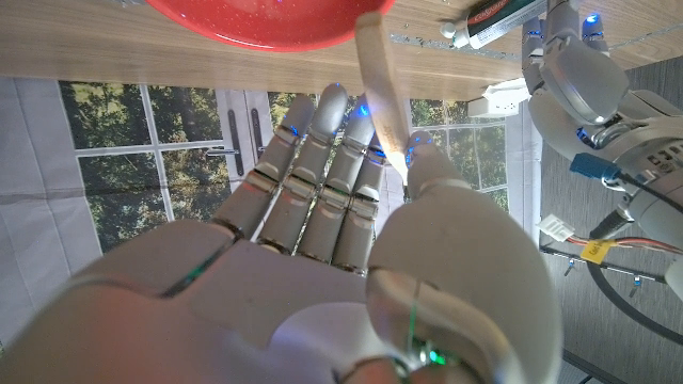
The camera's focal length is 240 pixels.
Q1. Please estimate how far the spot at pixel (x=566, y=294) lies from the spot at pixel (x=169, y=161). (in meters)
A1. ~2.210 meters

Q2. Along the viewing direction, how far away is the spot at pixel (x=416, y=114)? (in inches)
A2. ~26.0 inches

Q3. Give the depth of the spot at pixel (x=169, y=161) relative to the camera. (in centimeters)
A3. ~46.2 centimeters

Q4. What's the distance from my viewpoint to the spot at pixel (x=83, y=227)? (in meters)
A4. ~0.425 meters

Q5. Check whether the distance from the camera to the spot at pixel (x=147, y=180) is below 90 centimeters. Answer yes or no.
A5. yes

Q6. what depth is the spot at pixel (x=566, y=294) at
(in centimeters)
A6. ~157.3 centimeters

